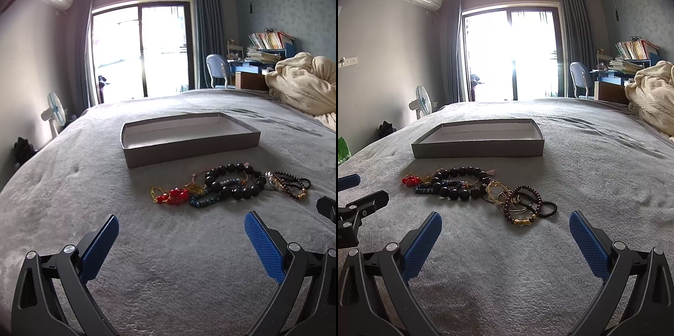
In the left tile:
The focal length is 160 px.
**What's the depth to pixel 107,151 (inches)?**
About 13.9 in

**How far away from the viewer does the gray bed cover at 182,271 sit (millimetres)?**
About 106 mm

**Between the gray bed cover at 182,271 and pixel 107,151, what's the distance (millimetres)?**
About 315 mm

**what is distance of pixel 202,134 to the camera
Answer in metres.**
About 0.392 m

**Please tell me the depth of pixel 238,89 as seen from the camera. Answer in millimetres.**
About 1149 mm

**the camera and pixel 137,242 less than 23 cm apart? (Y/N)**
Y

